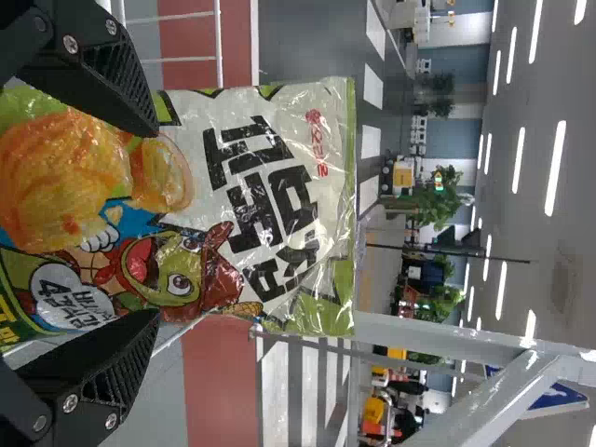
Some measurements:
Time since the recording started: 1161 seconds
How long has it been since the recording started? It has been 1161 seconds since the recording started.
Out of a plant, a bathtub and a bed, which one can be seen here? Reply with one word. Plant
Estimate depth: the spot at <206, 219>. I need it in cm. 17.8
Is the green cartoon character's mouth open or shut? wide open
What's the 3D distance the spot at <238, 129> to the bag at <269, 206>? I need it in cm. 4.3
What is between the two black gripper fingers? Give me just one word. Bag
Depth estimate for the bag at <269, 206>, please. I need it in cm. 18.1
